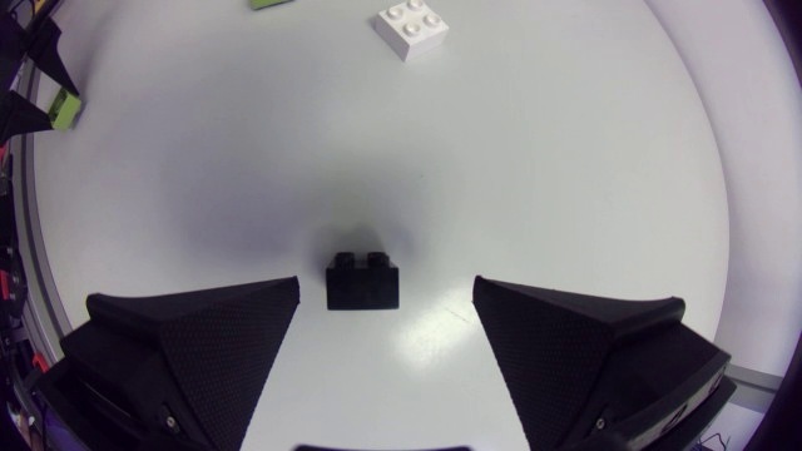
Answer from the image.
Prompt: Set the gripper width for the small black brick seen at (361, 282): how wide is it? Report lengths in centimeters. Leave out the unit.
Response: 3.1

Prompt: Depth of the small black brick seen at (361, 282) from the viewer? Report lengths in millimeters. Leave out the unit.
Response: 120

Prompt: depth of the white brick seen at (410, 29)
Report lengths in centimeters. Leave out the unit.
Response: 13.9

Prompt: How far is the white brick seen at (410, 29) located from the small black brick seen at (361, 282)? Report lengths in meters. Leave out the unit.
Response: 0.138

